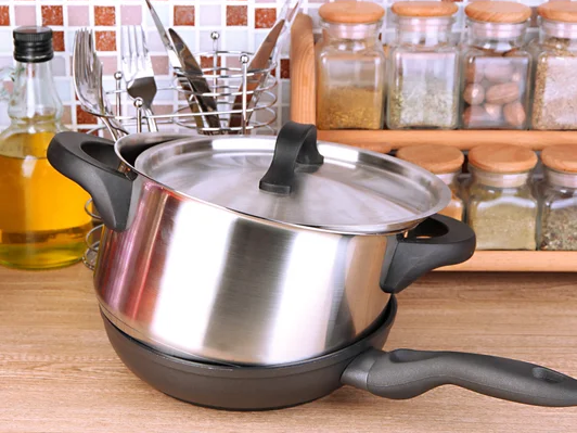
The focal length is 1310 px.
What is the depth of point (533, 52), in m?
1.154
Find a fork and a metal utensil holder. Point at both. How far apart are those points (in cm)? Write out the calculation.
Fork: at (92, 83), depth ≈ 109.9 cm
Metal utensil holder: at (187, 115), depth ≈ 108.6 cm
Offset in the image plane ≈ 8.6 cm
Depth offset = 109.9 - 108.6 = 1.3 cm
Straight-line distance = √(offset in the image plane² + depth offset²) = √(8.6² + 1.3²) = 8.7 cm
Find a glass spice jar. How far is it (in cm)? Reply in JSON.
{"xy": [502, 196], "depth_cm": 110.9}
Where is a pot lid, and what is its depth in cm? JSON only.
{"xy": [298, 180], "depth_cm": 91.4}
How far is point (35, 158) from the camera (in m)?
1.106
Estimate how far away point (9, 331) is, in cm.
101.3
